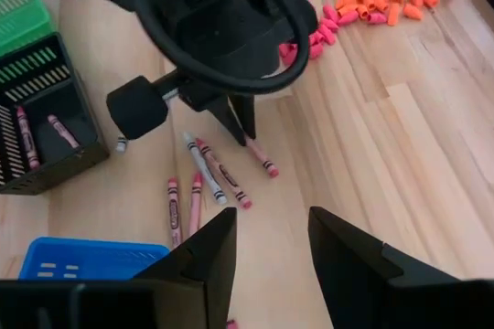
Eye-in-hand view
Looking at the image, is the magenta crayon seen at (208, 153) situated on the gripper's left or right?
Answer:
left
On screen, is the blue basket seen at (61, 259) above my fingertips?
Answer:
no
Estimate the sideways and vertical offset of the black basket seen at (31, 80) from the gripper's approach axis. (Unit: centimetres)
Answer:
left 25.9 centimetres; up 3.0 centimetres
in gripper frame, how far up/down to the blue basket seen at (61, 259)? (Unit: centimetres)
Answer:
down 10.2 centimetres
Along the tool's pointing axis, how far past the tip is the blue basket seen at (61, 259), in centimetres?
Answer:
10.6 centimetres
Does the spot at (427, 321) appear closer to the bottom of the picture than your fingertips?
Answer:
yes
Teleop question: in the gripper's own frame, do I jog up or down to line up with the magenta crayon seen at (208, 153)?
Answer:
down
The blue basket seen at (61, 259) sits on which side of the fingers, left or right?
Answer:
left
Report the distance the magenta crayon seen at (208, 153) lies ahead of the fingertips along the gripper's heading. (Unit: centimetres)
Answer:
19.2 centimetres
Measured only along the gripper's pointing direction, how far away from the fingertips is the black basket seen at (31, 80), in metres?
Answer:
0.255 metres
